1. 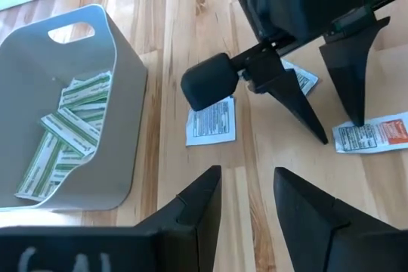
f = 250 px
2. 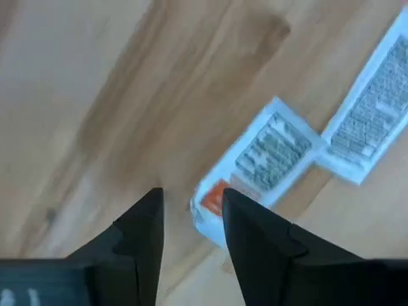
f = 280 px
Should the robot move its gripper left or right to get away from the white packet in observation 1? left
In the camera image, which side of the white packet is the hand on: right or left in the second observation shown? left
